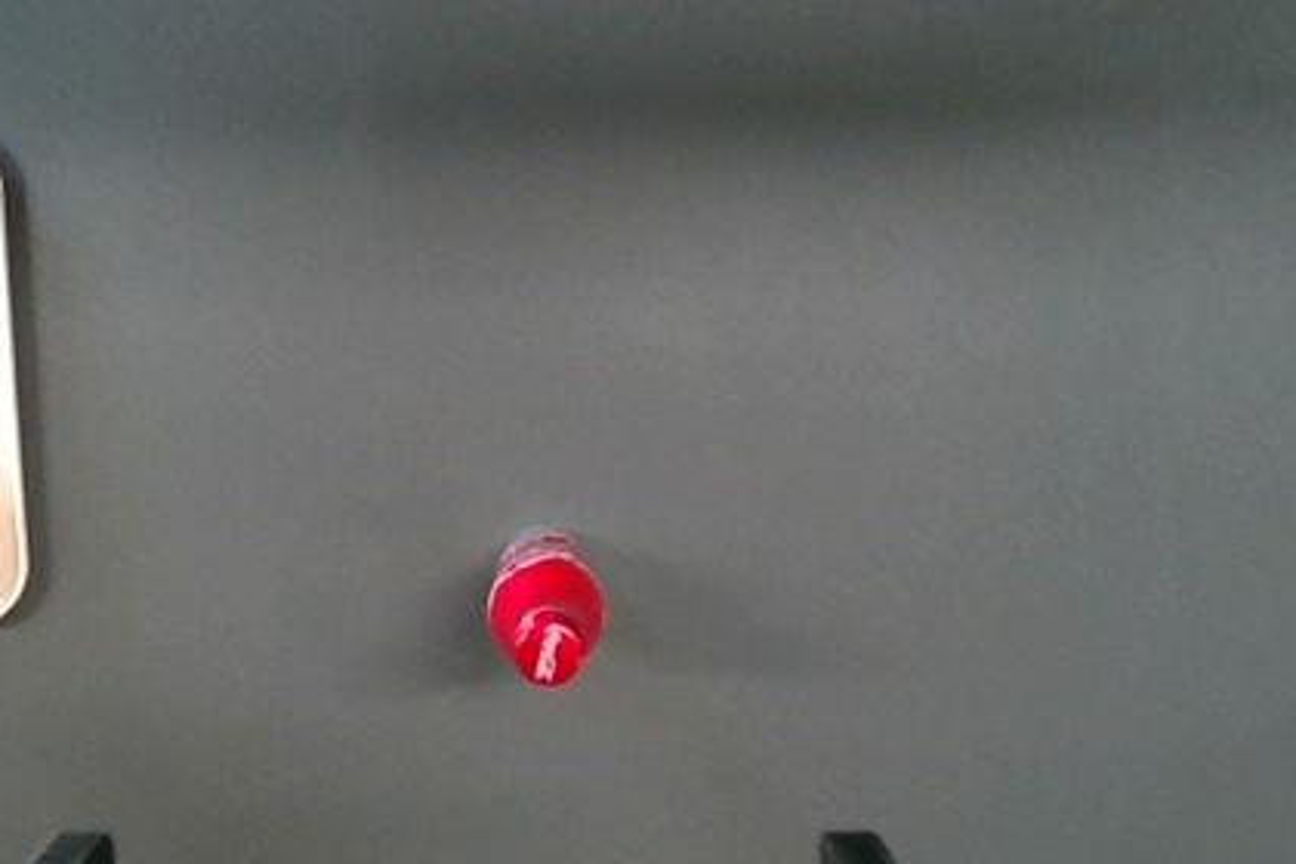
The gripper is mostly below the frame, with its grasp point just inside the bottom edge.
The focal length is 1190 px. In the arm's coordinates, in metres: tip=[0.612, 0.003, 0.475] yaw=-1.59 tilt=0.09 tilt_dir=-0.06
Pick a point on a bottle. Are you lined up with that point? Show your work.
Bottle: pixel (547, 600)
Going straight down, the gripper lands at: (514, 513)
Offset right in the picture ≈ 0.015 m
Offset up in the picture ≈ -0.020 m
Picture right, in the arm's axes = (cos(yaw), sin(yaw)) = (cos(-1.59), sin(-1.59)) = (-0.019, -1.000)
Picture up, in the arm's axes = (-sin(yaw), cos(yaw)) = (1.000, -0.019)
Move = offset right × picture right + offset up × picture up = 0.015 × (-0.019, -1.000) + (-0.020) × (1.000, -0.019) = (-0.020, -0.015) m
New position = tip + move = (0.612, 0.003) + (-0.020, -0.015) = (0.592, -0.012) m
Distance to move = √((-0.020)² + (-0.015)²) = 0.025 m
Lined up (within 0.02 m)? 0.025 ≥ 0.02, so no
